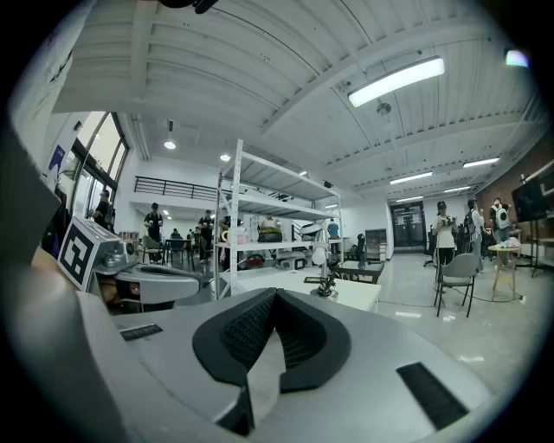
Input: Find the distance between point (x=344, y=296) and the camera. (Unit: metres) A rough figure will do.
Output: 0.6
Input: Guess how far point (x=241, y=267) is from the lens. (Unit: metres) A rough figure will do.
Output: 2.1
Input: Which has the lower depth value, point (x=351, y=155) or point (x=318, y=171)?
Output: point (x=351, y=155)
